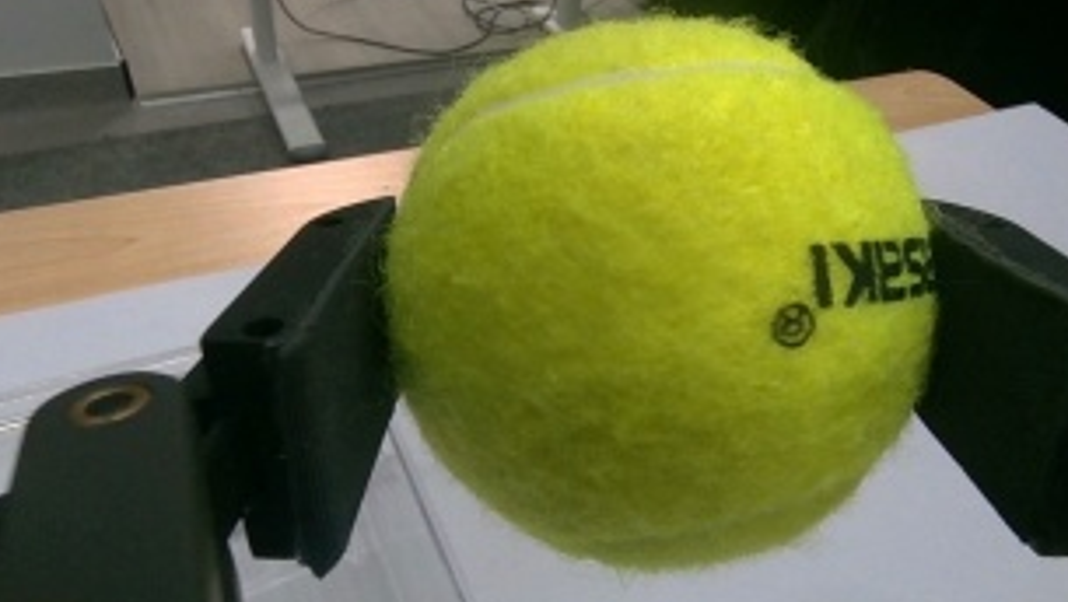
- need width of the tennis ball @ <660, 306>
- Approximately 6.6 centimeters.
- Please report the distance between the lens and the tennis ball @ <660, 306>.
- Approximately 7.8 centimeters.
